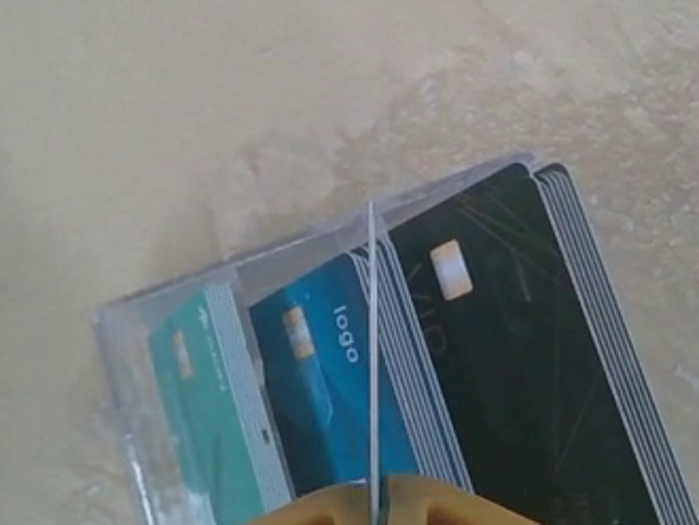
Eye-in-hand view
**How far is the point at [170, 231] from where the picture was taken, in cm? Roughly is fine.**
23 cm.

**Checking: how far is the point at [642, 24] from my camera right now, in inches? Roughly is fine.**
9 in.

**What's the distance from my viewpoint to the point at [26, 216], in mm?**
238 mm.

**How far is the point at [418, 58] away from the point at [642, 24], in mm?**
64 mm.

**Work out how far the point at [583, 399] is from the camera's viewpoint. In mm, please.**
150 mm.

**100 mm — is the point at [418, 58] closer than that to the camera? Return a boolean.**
False

